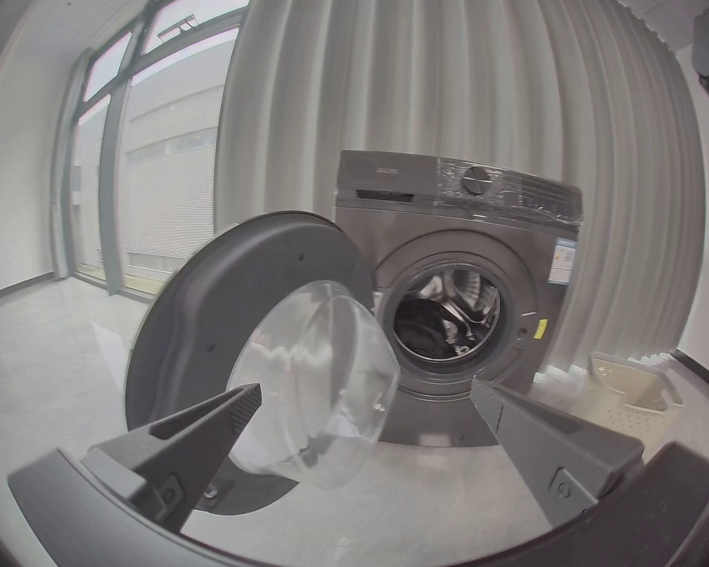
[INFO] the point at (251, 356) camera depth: 19.8 cm
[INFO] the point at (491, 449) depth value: 58.9 cm
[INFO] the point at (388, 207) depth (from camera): 44.6 cm
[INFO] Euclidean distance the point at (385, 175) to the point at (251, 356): 40.3 cm
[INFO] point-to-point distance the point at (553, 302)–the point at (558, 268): 8.6 cm
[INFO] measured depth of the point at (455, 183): 40.3 cm
